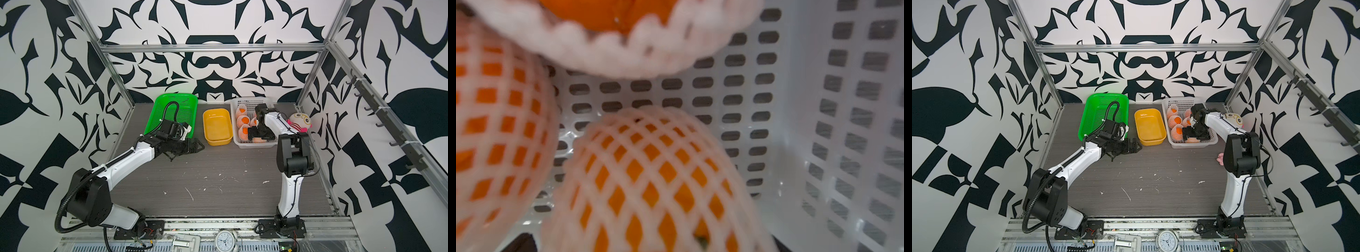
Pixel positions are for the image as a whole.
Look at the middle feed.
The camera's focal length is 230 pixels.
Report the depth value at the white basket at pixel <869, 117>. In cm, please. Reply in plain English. The distance between the lens and the white basket at pixel <869, 117> is 9.4 centimeters.
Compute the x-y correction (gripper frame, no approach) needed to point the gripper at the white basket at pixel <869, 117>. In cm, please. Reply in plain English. To line the gripper up with the white basket at pixel <869, 117>, it should move 8.9 centimeters to the right and 4.4 centimeters up.
